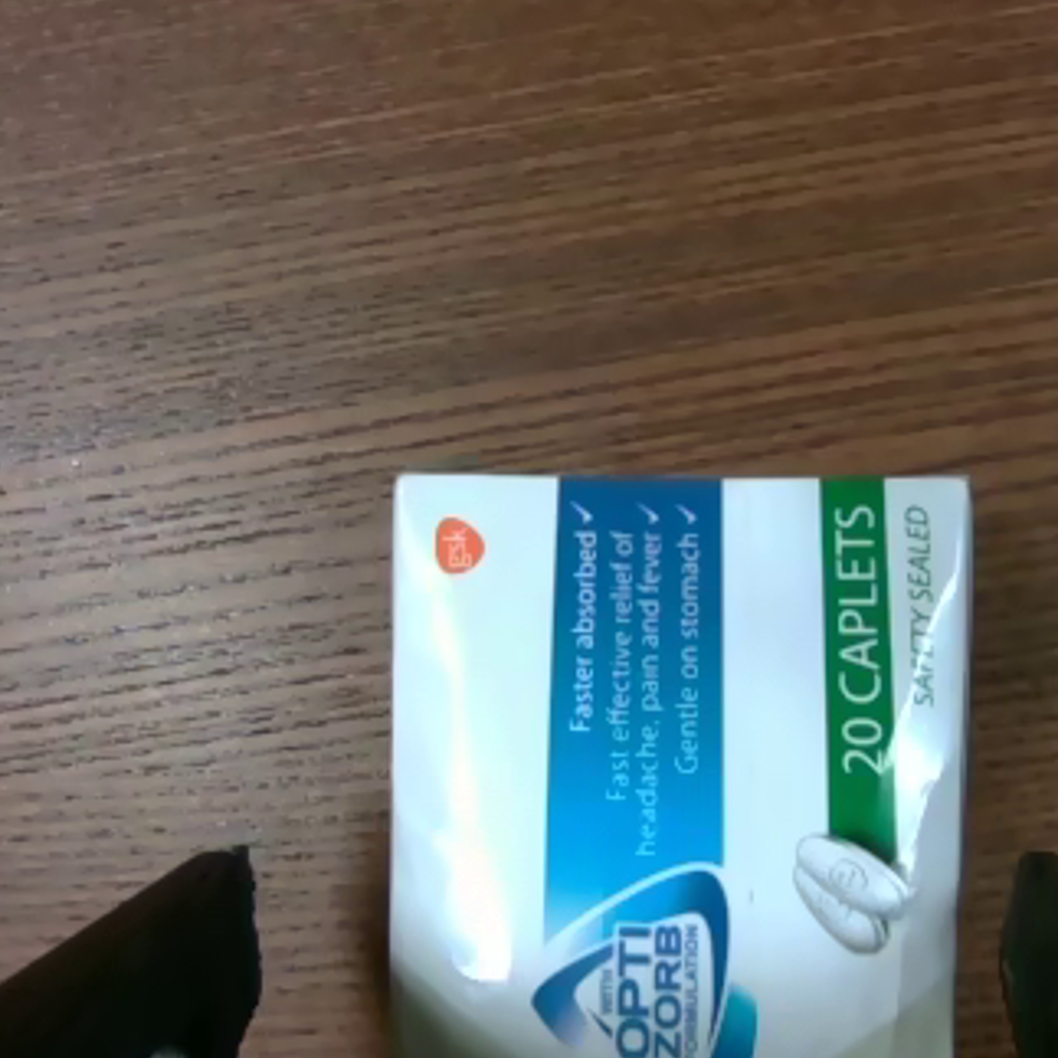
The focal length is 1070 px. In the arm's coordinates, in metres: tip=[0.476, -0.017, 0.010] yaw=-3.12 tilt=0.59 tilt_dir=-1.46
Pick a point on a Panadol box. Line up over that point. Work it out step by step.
Panadol box: at (682, 640)
Spot straight below the gripper: (627, 907)
Offset right in the picture ≈ 0.004 m
Offset up in the picture ≈ 0.023 m
Picture right, in the arm's axes = (cos(yaw), sin(yaw)) = (cos(-3.12), sin(-3.12)) = (-1.000, -0.022)
Picture up, in the arm's axes = (-sin(yaw), cos(yaw)) = (0.022, -1.000)
Move = offset right * picture right + offset up * picture up = 0.004 * (-1.000, -0.022) + 0.023 * (0.022, -1.000) = (-0.003, -0.023) m
Target = tip + move = (0.476, -0.017) + (-0.003, -0.023) = (0.473, -0.040) m
Distance to move = sqrt((-0.003)^2 + (-0.023)^2) = 0.023 m
Lined up before the move (within 0.02 m)? 0.023 >= 0.02, so no
